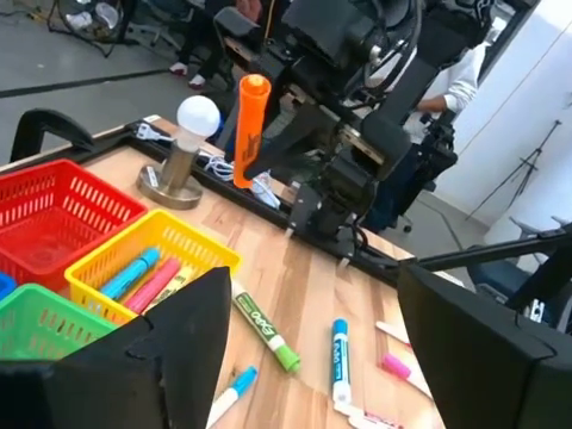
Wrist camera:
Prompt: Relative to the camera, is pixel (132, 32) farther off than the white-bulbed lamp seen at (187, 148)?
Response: yes

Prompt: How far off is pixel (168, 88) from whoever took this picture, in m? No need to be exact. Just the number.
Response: 3.9

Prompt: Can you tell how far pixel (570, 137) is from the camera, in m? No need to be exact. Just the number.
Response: 3.8

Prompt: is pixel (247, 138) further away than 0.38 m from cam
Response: no

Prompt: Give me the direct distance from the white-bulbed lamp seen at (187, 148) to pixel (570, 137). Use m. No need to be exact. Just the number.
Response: 4.4

